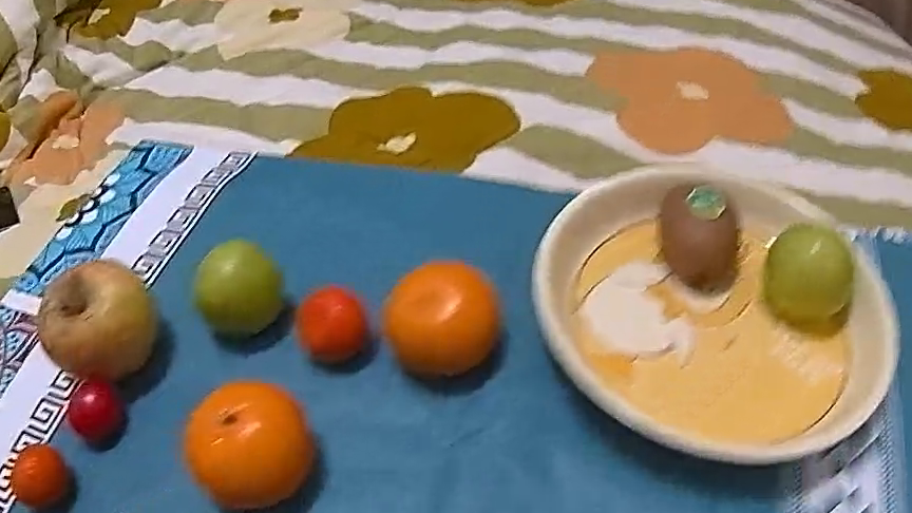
1. If I put my fingers on the left side of the yellowish apple at (x=99, y=318), from the camera's view, are they between the yellowish apple at (x=99, y=318) and the brown kiwi?
No.
2. A tight bounding box around the green apple at (x=239, y=284) must grow to also include the brown kiwi. Which side edge has to be pushed outward, the left or right one?
Right.
3. Treating the image as a 2D array with row 0 at the bottom, is the brown kiwi in a higher-numbered row than the yellowish apple at (x=99, y=318)?
Yes.
4. Suppose the frame were flipped horizontally; would the green apple at (x=239, y=284) then be rightward of the small green fruit at (x=809, y=276)?
Yes.
